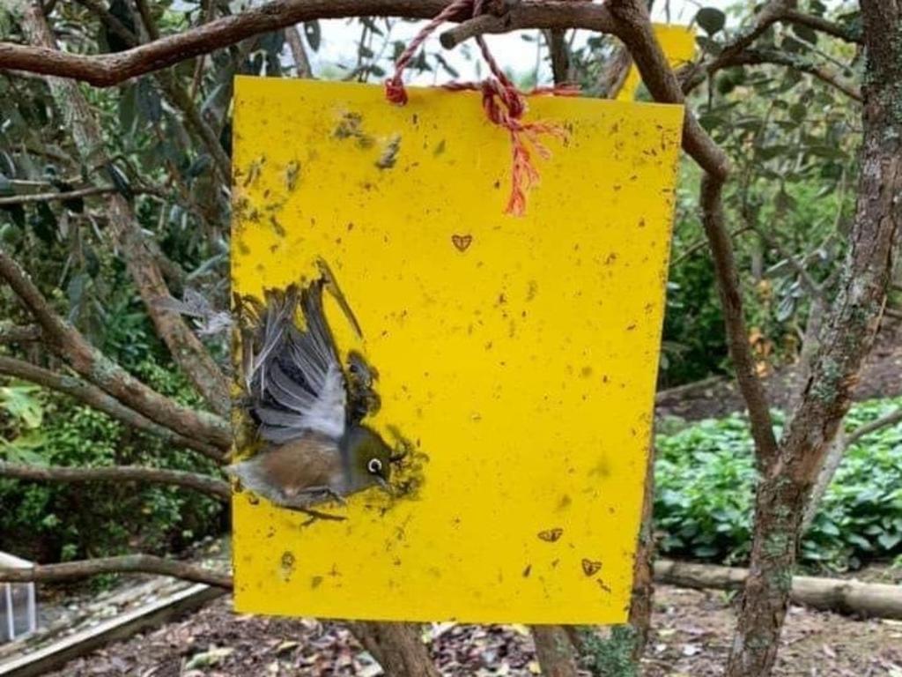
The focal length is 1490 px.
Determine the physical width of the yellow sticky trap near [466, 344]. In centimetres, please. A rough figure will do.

19 centimetres

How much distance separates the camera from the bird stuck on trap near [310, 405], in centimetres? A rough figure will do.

65 centimetres

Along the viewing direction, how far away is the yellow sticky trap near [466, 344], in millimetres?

659 millimetres

